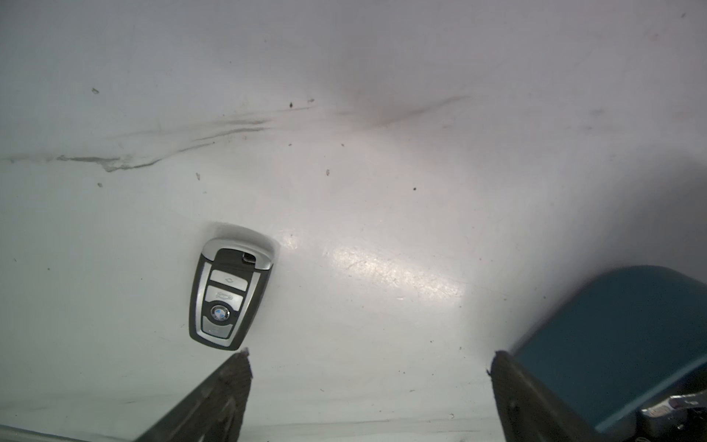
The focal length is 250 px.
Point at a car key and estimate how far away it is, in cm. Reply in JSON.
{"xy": [234, 267], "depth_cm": 14.4}
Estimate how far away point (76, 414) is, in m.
0.211
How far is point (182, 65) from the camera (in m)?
0.117
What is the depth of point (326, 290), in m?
0.167
